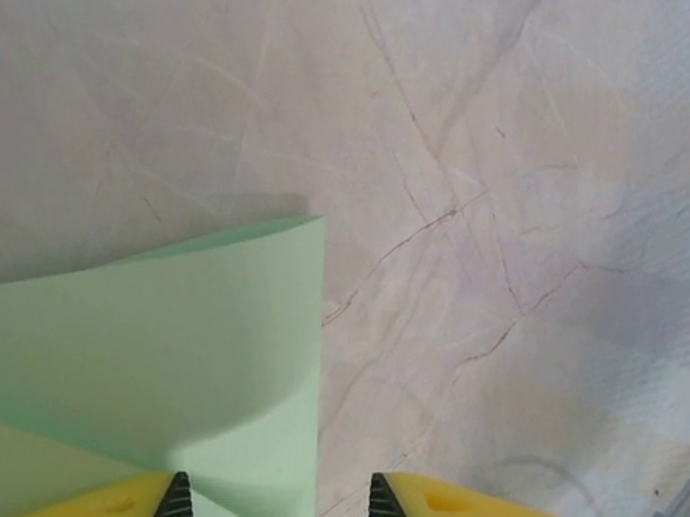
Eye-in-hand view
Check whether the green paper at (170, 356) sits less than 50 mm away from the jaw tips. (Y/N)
Y
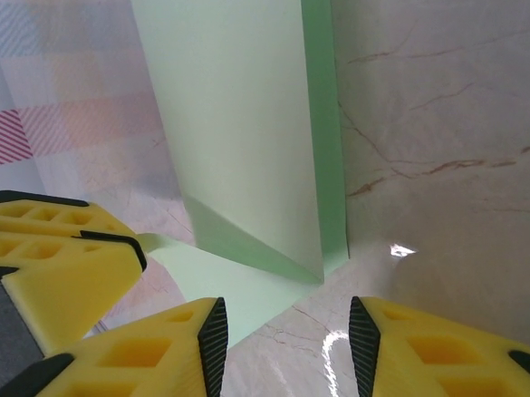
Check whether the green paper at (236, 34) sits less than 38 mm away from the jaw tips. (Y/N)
N
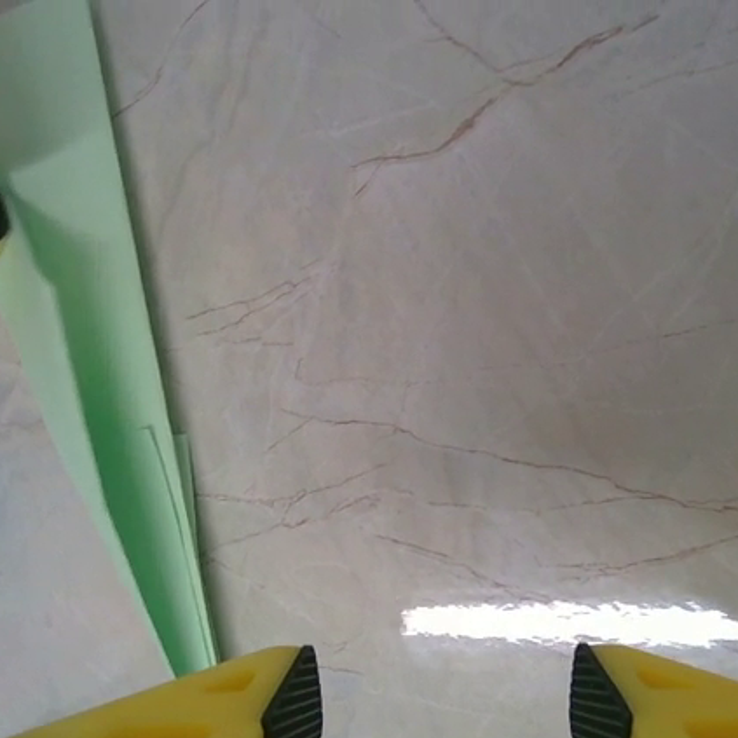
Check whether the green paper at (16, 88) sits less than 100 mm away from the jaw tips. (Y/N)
N
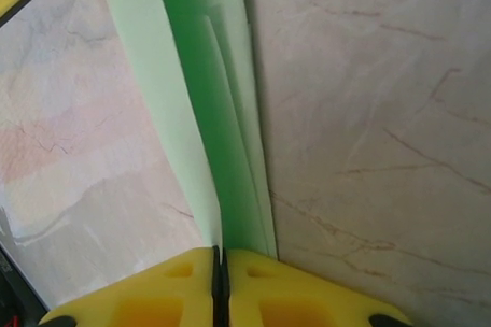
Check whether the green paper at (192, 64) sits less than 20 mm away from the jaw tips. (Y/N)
N
